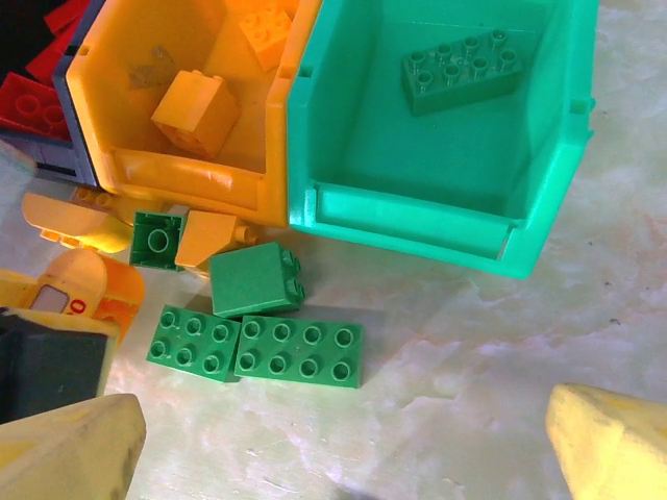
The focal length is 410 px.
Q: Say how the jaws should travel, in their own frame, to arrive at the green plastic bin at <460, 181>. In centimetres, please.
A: 7.0 centimeters right, 1.0 centimeters up, 16.1 centimeters forward
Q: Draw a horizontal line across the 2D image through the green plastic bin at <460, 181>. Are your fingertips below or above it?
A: below
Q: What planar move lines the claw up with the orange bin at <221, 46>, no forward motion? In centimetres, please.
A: 8.6 centimeters left, 8.4 centimeters up
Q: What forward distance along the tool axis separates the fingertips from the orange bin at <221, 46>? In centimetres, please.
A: 26.1 centimeters
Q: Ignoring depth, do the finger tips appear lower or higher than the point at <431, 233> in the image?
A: lower
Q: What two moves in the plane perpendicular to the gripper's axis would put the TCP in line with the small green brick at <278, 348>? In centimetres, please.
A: 3.1 centimeters left, 6.0 centimeters down
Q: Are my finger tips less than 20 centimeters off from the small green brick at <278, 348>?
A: yes
